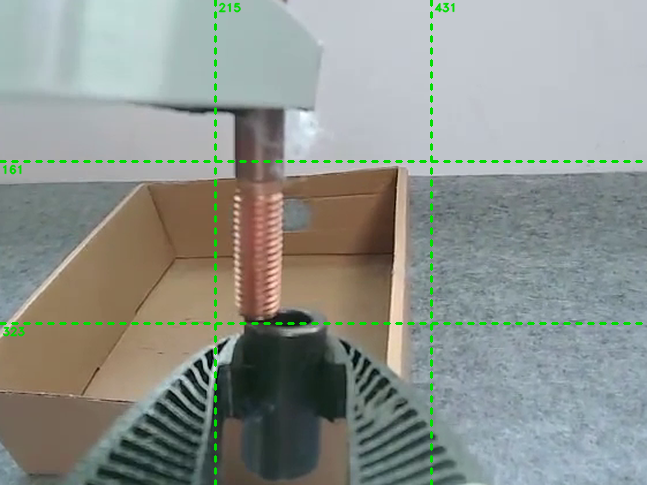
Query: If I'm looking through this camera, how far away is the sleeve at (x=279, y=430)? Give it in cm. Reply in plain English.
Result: Roughly 11.1 centimetres from the viewpoint.
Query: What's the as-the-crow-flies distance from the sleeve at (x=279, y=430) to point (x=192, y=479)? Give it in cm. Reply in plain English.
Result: Approximately 3.4 centimetres.
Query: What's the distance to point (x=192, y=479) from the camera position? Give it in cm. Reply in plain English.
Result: Maybe 7.9 centimetres.
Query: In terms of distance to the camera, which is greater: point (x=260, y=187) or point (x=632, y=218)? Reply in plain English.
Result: I'd go with point (x=632, y=218).
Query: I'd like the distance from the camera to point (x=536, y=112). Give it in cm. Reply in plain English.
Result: Depth: 39.4 centimetres.
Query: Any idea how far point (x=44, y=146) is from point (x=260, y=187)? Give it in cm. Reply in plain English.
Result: It's about 50.8 centimetres.
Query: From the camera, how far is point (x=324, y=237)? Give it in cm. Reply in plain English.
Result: Somewhere near 35.7 centimetres.
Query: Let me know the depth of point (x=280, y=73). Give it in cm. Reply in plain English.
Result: That's 8.0 centimetres.
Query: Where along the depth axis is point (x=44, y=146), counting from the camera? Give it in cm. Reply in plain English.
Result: It's about 52.4 centimetres away.
